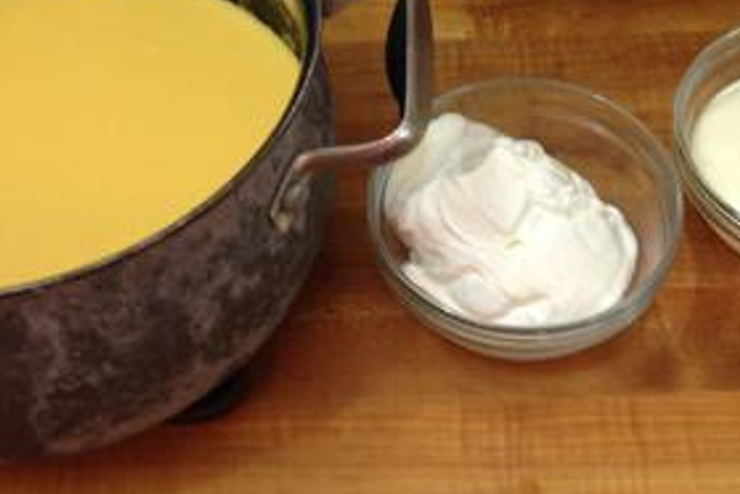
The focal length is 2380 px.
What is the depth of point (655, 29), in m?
1.068
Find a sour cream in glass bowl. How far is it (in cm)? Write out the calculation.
Position in the image: (527, 218)
Edges: (373, 236), (681, 204)
Apparent size = √((681 - 373)² + (236 - 204)²) = 310 px
Real size ≈ 12.2 cm
Depth = focal length · real size / apparent size = 2380 · 12.2 / 310 = 93.7 cm
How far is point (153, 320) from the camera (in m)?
0.827
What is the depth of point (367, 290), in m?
0.958
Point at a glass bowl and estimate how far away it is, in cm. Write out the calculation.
Position in the image: (587, 155)
Edges: (436, 330), (636, 120)
Apparent size = √((636 - 436)² + (330 - 120)²) = 290 px
Real size ≈ 12.1 cm
Depth = focal length · real size / apparent size = 2380 · 12.1 / 290 = 99.3 cm
